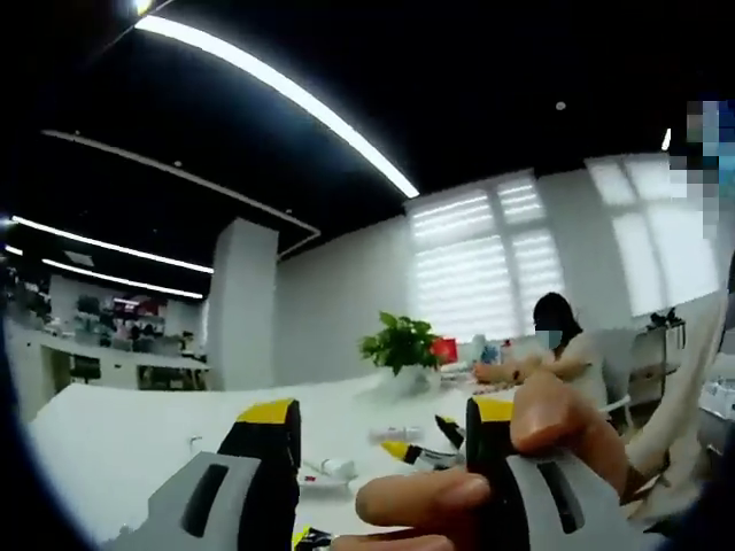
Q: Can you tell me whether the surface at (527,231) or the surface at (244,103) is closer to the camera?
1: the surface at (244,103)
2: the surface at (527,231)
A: 1
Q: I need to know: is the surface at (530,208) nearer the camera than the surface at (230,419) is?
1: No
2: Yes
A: 1
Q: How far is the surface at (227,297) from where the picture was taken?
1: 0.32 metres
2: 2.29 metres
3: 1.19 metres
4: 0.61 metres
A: 2
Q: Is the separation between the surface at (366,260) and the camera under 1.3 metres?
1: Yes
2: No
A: 2
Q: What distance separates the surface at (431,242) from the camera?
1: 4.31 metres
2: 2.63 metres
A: 2
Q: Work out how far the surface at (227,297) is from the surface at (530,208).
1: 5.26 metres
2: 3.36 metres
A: 2
